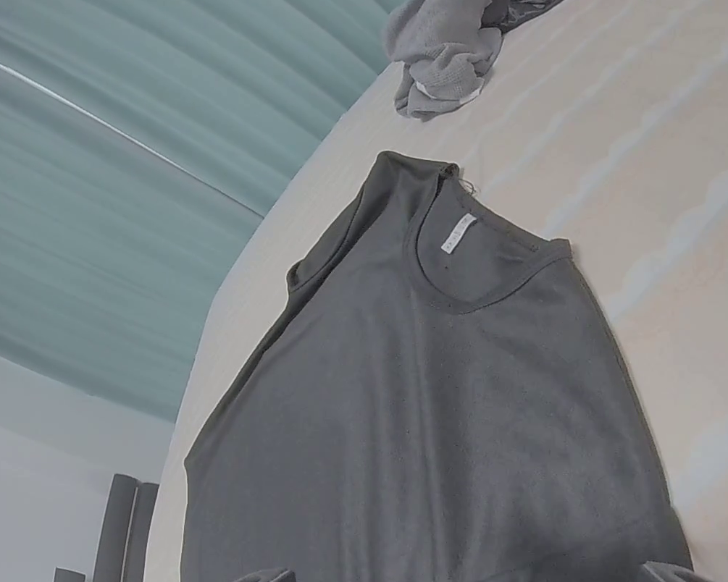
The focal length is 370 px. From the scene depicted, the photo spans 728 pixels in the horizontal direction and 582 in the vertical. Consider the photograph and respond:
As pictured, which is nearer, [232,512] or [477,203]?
[477,203]

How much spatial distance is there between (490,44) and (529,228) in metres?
0.39

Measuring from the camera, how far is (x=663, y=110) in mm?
176

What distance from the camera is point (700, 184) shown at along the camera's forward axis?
133mm

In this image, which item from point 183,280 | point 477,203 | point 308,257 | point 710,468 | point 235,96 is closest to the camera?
point 710,468

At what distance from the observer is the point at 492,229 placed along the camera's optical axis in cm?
23.9

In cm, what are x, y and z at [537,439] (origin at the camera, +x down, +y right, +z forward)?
(5.9, 6.9, 13.1)

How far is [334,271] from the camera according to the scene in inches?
16.96

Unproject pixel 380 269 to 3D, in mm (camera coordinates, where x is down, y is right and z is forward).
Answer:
(-19, 14, 337)

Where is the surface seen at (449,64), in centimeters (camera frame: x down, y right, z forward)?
(-25.9, 8.2, 40.2)

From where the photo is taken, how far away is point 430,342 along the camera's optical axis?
0.741 feet

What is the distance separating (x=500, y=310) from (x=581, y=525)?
12.0cm

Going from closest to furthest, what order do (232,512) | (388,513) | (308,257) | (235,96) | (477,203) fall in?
(388,513)
(477,203)
(232,512)
(308,257)
(235,96)

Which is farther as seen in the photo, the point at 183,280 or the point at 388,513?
the point at 183,280

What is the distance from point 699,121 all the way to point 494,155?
163 mm

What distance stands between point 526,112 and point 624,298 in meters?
0.22

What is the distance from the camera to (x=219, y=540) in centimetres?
37.2

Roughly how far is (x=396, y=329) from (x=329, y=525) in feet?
0.47

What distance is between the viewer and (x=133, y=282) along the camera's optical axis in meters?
1.96

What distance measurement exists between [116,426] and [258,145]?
2.00 meters

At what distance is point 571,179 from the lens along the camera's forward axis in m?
0.21

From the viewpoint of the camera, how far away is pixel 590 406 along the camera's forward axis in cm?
12.1
